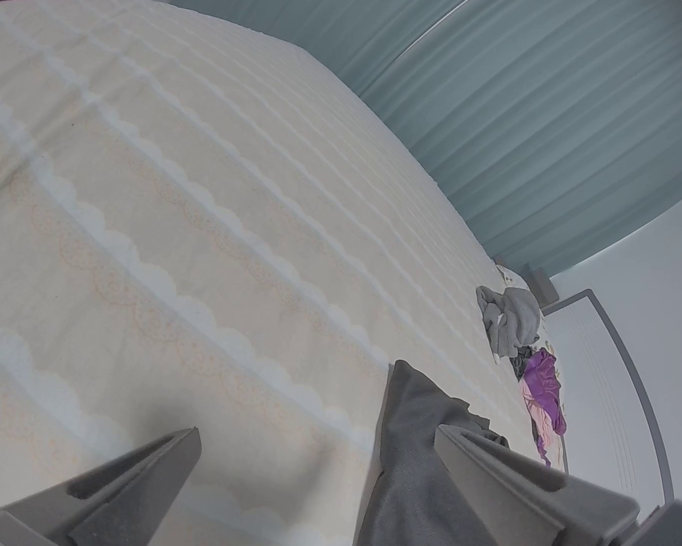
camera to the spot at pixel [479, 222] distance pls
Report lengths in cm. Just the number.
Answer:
154.7
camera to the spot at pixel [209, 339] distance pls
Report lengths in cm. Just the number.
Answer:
12.5
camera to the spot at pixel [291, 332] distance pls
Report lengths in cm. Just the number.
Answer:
16.8
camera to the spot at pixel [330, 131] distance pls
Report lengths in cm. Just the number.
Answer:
45.0
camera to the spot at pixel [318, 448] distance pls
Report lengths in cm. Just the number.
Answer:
13.4
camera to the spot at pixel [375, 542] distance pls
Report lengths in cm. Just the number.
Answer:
10.7
